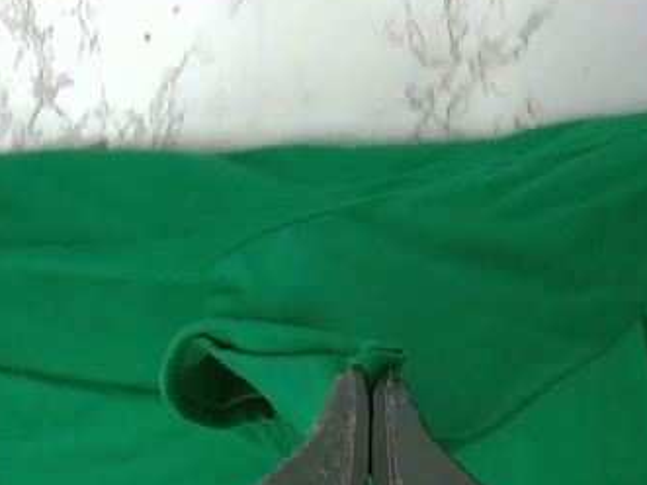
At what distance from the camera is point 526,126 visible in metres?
0.309

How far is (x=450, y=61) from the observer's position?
32.6 centimetres

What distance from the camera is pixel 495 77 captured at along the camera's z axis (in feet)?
1.034

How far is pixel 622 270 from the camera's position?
0.912ft

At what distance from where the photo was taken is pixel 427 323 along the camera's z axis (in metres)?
0.306

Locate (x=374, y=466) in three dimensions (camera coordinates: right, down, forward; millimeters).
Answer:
(7, 30, 99)

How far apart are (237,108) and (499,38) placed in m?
0.135

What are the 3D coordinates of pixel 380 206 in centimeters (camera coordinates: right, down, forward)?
(2.5, -1.5, 32.6)

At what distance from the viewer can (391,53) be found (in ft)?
1.115

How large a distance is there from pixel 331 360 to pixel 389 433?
0.264 feet

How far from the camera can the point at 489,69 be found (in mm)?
317

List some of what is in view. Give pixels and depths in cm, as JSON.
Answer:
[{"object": "green t-shirt", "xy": [505, 249], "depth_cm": 29.6}]

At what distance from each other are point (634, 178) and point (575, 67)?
0.054 m

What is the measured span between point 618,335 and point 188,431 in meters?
0.228

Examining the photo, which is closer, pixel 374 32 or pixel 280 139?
pixel 374 32

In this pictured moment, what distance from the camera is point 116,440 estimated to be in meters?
0.434

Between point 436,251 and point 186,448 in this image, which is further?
point 186,448

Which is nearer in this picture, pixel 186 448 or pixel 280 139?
pixel 280 139
